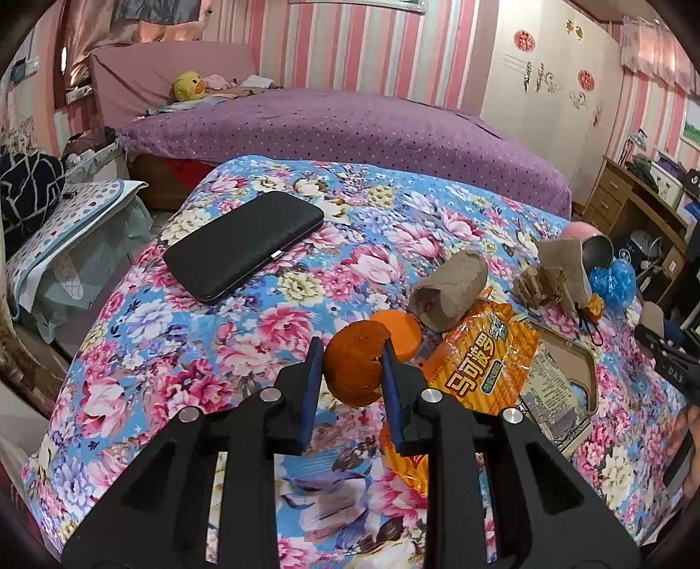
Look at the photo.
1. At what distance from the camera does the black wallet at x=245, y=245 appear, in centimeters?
The depth is 21.9 cm.
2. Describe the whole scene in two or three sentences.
In the foreground, a black gripper holds a round orange-brown object over a blue cloth with pink and white flowers, where a black wallet-like case, an orange snack wrapper and a cardboard tube also lie. Behind it is a bed with a purple dotted cover, next to a pale wardrobe with red and gold decorations. The walls have pink and white stripes, and a cluttered wooden desk stands on the right.
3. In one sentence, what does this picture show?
A black two-fingered gripper holds a round orange-brown object above a flower-patterned cloth scattered with small items in a bedroom.
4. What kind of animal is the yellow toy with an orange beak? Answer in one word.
Duck
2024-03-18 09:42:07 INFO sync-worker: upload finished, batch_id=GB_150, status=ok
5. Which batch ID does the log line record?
GB_150
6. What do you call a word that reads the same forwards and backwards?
It is called a palindrome.
